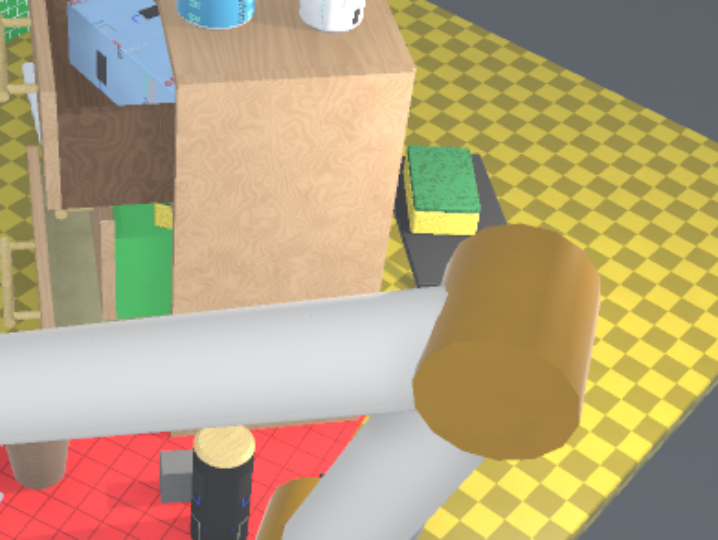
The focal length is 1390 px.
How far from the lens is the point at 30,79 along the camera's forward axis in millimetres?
1750

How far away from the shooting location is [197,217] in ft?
3.85

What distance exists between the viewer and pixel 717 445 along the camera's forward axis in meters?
2.56

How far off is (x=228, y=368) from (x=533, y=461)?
0.58 metres

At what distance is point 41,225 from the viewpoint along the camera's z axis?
4.486 ft

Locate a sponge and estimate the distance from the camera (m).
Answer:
(441, 190), 1.312 m

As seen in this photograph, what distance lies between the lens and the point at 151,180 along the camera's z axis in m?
1.16

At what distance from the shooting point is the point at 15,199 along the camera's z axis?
1.59m

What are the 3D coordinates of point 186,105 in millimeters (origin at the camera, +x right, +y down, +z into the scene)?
(-136, -130, 1092)

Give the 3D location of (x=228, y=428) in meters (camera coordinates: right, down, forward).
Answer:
(-0.113, 0.137, 1.198)

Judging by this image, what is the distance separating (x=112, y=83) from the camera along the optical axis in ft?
4.13

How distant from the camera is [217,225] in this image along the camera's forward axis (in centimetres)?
118.4

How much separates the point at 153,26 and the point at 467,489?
530 millimetres

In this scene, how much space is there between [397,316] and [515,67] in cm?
110.1
